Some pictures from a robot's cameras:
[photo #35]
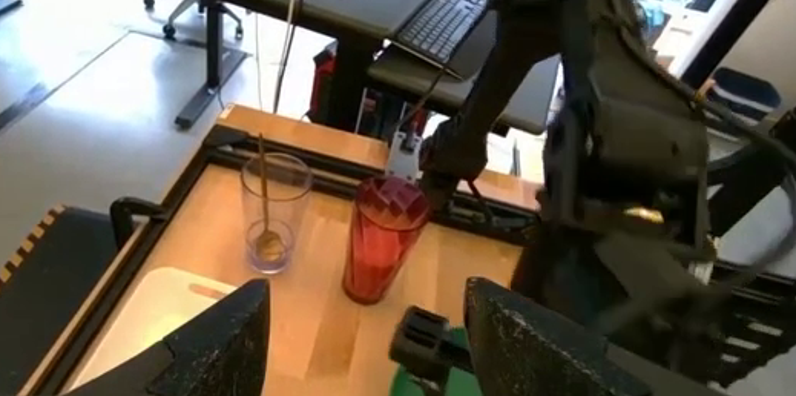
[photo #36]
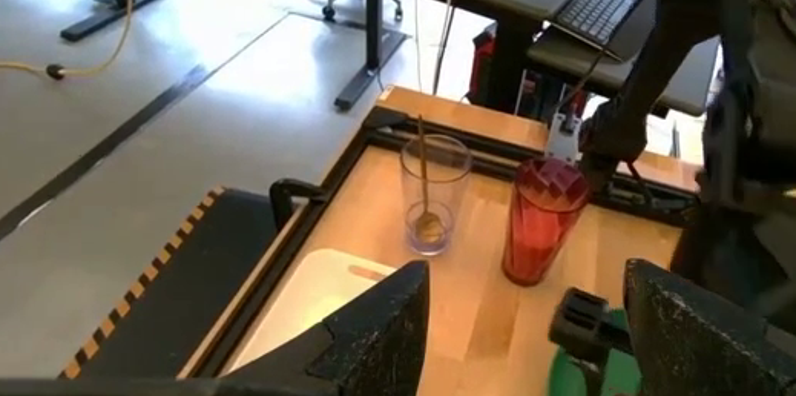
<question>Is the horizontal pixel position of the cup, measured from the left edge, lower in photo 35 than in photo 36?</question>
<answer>Yes.</answer>
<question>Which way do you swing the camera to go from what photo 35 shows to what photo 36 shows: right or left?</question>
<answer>Left.</answer>
